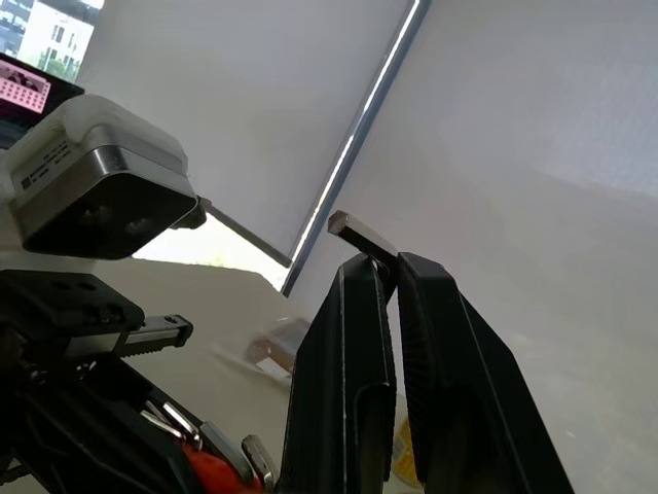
(1) What's the range from the camera to the loose hex key located at (362, 235)? Tell me briefly.
Solution: Roughly 3.6 in from the viewpoint.
(2) What's the range from the camera to pixel (68, 170)? Tell me briefly.
Solution: Roughly 4.4 in from the viewpoint.
(3) What's the range from the camera to pixel (361, 351)? Tell me briefly.
Solution: Roughly 2.6 in from the viewpoint.
(4) What's the range from the camera to pixel (113, 297)? Tell me briefly.
Solution: Roughly 5.7 in from the viewpoint.
(5) What's the range from the camera to pixel (35, 327)? Tell me briefly.
Solution: Roughly 4.5 in from the viewpoint.
(6) What's the range from the camera to pixel (140, 343)? Tell me briefly.
Solution: Roughly 6.0 in from the viewpoint.
